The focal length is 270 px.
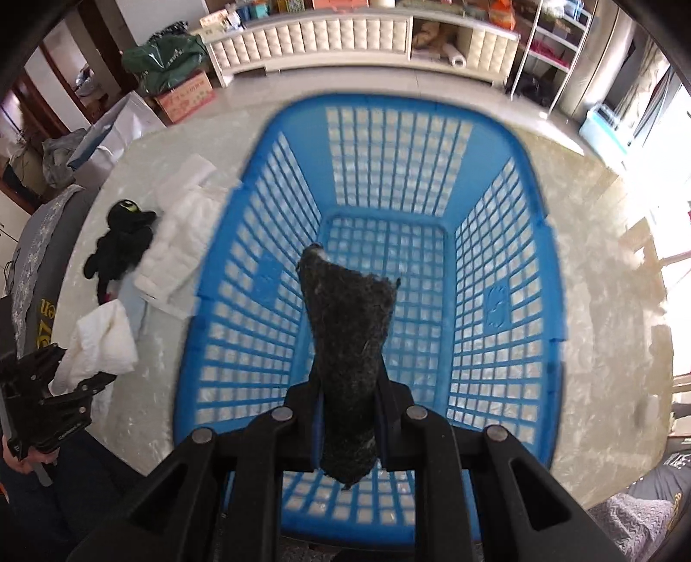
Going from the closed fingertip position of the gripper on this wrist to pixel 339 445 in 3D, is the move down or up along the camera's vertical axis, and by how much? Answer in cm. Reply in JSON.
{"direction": "down", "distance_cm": 2.5}

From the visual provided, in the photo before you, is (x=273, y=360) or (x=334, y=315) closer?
(x=334, y=315)

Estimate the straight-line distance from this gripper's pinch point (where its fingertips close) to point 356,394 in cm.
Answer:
3.6

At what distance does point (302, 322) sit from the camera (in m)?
0.219

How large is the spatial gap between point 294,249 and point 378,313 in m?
0.125

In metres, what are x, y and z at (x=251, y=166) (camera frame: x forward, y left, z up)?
(0.131, 0.055, 0.073)

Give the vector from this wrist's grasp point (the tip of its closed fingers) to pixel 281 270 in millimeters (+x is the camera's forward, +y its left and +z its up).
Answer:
(51, 48, 54)

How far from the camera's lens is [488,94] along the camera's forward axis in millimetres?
948

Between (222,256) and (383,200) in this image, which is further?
(383,200)

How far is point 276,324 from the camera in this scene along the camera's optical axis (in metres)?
0.177

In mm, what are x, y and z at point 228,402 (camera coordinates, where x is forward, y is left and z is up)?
(126, 66, -59)

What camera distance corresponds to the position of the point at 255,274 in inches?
5.88

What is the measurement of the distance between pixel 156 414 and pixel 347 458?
248mm

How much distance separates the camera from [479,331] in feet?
0.548

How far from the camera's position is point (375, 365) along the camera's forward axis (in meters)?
0.095

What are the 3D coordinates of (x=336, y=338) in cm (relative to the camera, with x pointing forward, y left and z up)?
(9.1, 0.4, -1.5)

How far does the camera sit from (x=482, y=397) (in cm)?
14.2

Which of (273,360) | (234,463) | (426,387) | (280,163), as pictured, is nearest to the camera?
(234,463)

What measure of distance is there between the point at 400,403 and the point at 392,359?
0.131 meters

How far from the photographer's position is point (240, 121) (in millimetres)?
337

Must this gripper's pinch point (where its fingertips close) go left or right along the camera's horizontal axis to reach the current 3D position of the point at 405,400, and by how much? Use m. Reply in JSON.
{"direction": "right", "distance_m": 0.019}

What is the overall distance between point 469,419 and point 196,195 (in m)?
0.350

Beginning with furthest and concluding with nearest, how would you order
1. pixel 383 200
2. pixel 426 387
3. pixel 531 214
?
pixel 383 200, pixel 426 387, pixel 531 214

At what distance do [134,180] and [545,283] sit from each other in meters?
0.564

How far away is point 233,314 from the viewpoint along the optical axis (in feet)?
0.430

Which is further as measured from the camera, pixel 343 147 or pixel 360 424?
pixel 343 147

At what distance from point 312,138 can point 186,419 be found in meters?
0.195
